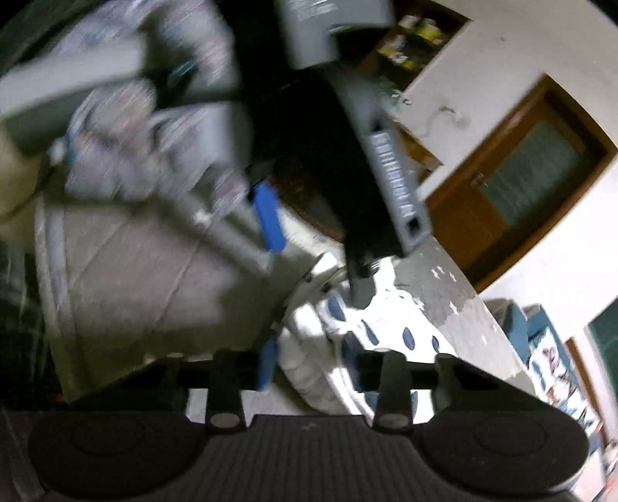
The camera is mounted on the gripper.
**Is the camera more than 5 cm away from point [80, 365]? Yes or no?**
Yes

